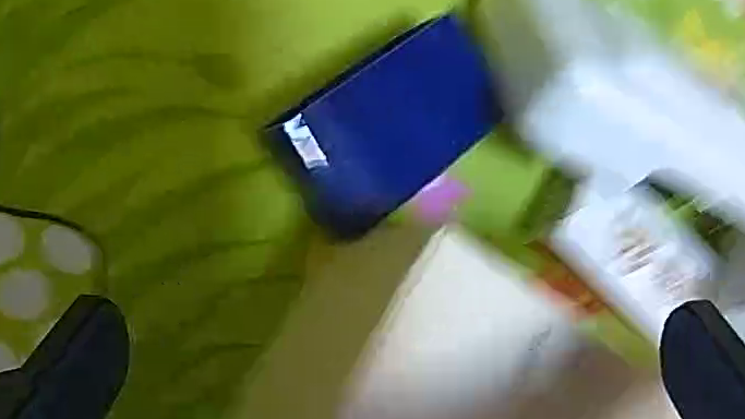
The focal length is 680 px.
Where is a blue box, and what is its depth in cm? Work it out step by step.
Pixel: (389, 120)
Edge pixels: (350, 65), (432, 183)
Apparent size = √((432 − 350)² + (183 − 65)²) = 144 px
Real size ≈ 3.0 cm
Depth = focal length × real size / apparent size = 680 × 3.0 / 144 = 14.2 cm
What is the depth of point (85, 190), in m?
0.13
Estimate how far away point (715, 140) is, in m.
0.14
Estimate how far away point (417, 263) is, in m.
0.11
